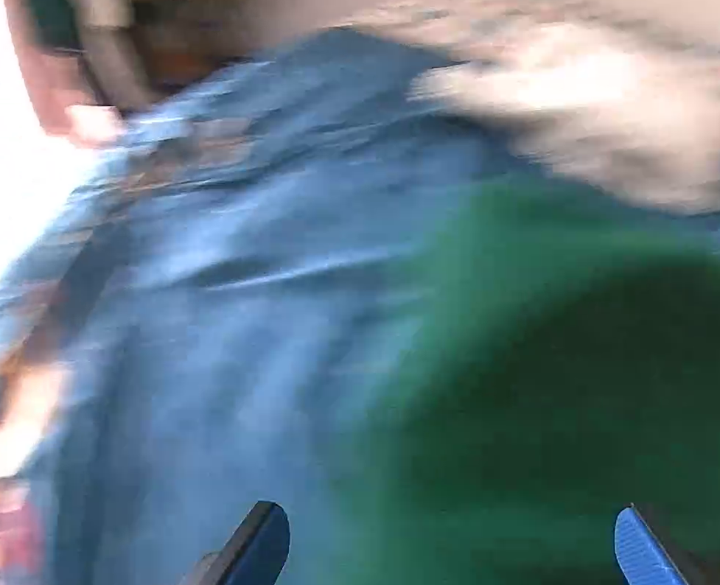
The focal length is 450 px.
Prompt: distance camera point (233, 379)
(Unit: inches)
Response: 12.9 inches

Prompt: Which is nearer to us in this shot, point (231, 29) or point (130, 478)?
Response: point (130, 478)

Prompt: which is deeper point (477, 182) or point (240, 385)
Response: point (477, 182)

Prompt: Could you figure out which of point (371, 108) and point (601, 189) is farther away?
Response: point (371, 108)

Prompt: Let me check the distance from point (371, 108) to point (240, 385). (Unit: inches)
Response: 16.0 inches

